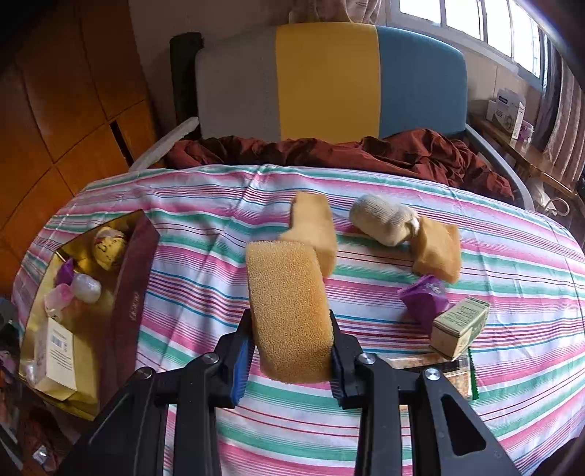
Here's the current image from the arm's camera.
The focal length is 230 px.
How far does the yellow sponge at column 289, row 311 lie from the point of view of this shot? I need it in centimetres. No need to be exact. 10 cm
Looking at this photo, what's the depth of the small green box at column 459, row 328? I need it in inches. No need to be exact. 5 in
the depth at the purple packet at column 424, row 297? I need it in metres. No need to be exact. 0.18 m
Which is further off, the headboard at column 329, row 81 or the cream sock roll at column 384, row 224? the headboard
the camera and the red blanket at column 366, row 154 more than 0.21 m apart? yes
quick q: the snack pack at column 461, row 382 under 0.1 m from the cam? no
